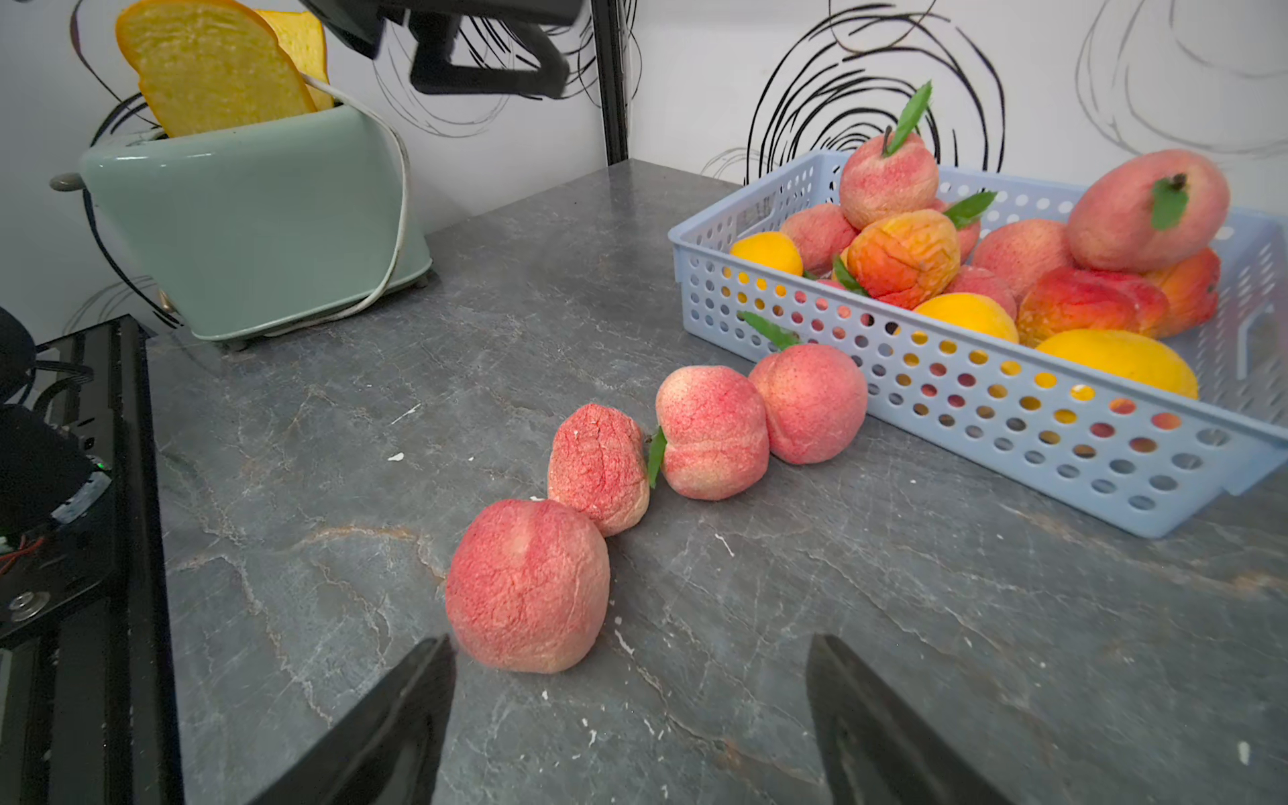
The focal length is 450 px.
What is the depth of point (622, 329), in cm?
41.8
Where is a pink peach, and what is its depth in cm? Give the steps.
Pixel: (597, 476)
Endpoints: (556, 434), (649, 498)
Span in pixels = √((649 − 556)² + (498 − 434)²) = 113 px
True span ≈ 6.2 cm
Distance = focal length × true span / span in pixels = 450 × 6.2 / 113 = 24.7 cm
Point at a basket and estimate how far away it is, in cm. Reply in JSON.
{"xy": [1129, 451], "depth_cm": 21.6}
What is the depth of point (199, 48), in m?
0.34
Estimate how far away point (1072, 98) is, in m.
0.42
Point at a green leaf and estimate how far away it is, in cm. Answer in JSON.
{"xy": [963, 210], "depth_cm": 36.6}
